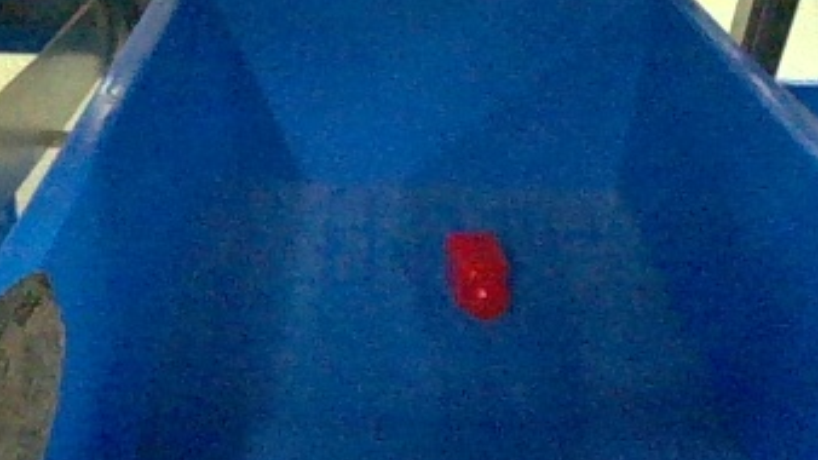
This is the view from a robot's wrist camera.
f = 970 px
the red block longest dimension - 57 mm
